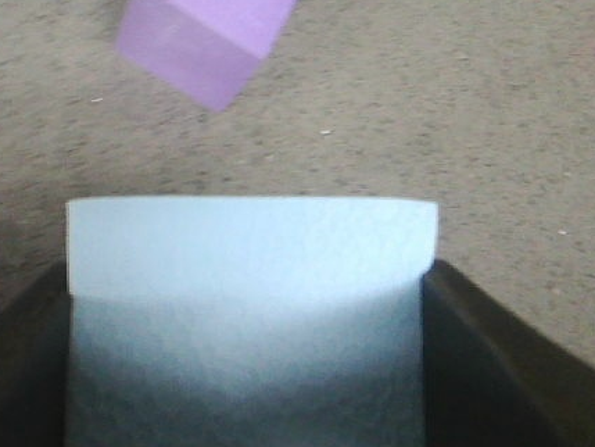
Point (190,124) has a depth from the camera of 0.313 m.
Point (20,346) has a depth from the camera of 0.085 m.
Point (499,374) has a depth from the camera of 0.086 m.
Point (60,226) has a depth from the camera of 0.278 m.
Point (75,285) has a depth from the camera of 0.100 m.
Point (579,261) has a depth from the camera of 0.391 m.
